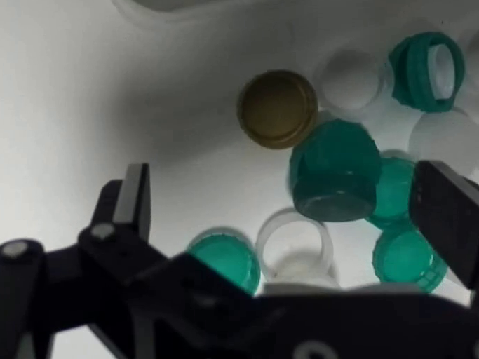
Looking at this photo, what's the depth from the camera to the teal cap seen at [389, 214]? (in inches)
10.3 inches
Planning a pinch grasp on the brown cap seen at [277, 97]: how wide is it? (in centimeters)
4.1 centimeters
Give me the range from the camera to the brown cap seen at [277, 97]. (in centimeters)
24.2 centimeters
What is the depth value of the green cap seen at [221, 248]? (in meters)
0.250 meters
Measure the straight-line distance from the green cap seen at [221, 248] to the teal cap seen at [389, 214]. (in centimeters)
9.5 centimeters
